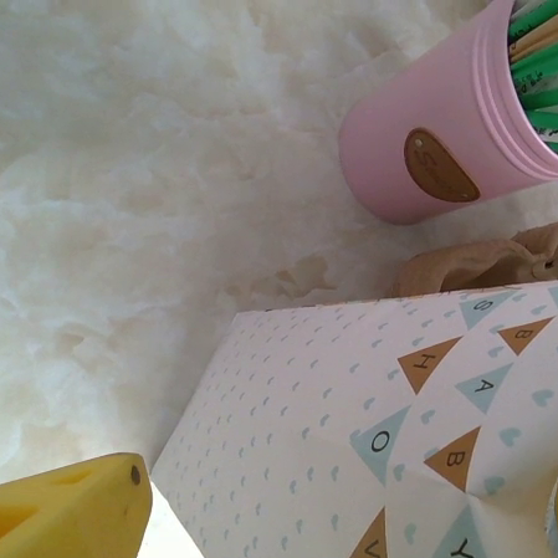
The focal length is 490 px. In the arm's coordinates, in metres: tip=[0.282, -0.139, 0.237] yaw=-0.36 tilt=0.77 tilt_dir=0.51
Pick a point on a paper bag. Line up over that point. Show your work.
Paper bag: at (362, 448)
Going straight down, the gripper lands at: (145, 394)
Error right in the image: about 0.022 m
Error up in the image: about 0.000 m
Image right, in the arm's axes = (cos(yaw), sin(yaw)) = (cos(-0.36), sin(-0.36)) = (0.936, -0.352)
Image up, in the arm's axes = (-sin(yaw), cos(yaw)) = (0.352, 0.936)
Move = error right * image right + error up * image up = 0.022 * (0.936, -0.352) + 0.000 * (0.352, 0.936) = (0.021, -0.008) m
Goal = tip + move = (0.282, -0.139) + (0.021, -0.008) = (0.303, -0.147) m
Distance to move = sqrt(0.021^2 + (-0.008)^2) = 0.022 m
Already lined up (within 0.02 m)? 0.022 >= 0.02, so no
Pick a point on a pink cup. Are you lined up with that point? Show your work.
Pink cup: at (441, 139)
Going straight down, the gripper lands at: (145, 394)
Error right in the image: about 0.130 m
Error up in the image: about 0.145 m
Image right, in the arm's axes = (cos(yaw), sin(yaw)) = (cos(-0.36), sin(-0.36)) = (0.936, -0.352)
Image up, in the arm's axes = (-sin(yaw), cos(yaw)) = (0.352, 0.936)
Move = error right * image right + error up * image up = 0.130 * (0.936, -0.352) + 0.145 * (0.352, 0.936) = (0.173, 0.090) m
Goal = tip + move = (0.282, -0.139) + (0.173, 0.090) = (0.455, -0.049) m
Distance to move = sqrt(0.173^2 + 0.090^2) = 0.195 m
Lined up (within 0.02 m)? 0.195 >= 0.02, so no
